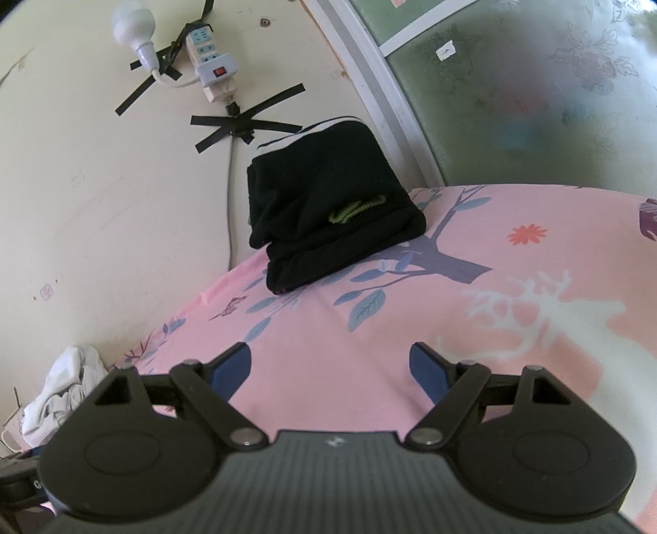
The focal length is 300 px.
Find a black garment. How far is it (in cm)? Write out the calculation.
Position in the image: (304, 177)
Edges: (252, 228), (392, 170)
Apparent size = sqrt((392 - 252)^2 + (228 - 170)^2) = 152 px
Physical size ≈ 17.5 cm
Distance = focal length * physical size / apparent size = 300 * 17.5 / 152 = 34.5 cm
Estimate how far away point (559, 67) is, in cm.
22.6
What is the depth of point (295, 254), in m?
0.329
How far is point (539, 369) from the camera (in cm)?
7.5
